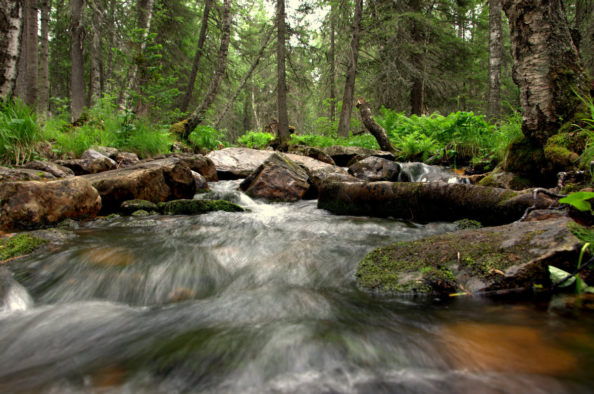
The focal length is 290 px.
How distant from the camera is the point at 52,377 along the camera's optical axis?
4.69 feet

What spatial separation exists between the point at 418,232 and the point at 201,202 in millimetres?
3629

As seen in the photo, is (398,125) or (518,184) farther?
(398,125)

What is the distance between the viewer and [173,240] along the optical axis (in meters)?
3.58

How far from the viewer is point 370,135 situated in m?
12.9

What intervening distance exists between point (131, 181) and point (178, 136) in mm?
6338

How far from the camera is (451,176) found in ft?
22.8

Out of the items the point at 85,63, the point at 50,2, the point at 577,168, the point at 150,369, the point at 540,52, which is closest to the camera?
the point at 150,369

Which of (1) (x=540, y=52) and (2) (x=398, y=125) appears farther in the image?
(2) (x=398, y=125)

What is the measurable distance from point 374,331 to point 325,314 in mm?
357

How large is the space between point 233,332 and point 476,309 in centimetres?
146

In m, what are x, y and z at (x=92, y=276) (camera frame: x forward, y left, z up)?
(2.55, 1.77, -0.69)

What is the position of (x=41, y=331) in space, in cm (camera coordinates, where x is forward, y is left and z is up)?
(188, 164, -86)

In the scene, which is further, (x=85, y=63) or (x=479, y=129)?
(x=85, y=63)

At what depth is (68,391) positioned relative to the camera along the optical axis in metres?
1.29

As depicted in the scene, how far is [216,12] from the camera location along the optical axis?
17.2 m

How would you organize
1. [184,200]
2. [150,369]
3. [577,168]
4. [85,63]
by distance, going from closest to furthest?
1. [150,369]
2. [577,168]
3. [184,200]
4. [85,63]

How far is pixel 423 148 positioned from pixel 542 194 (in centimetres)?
594

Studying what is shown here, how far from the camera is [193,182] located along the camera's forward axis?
635 cm

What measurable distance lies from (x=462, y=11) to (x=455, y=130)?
443 inches

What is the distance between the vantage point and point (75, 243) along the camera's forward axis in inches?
129

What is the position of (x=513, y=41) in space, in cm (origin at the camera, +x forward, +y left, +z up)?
(422, -310, 224)

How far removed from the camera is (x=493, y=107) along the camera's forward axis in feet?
32.7
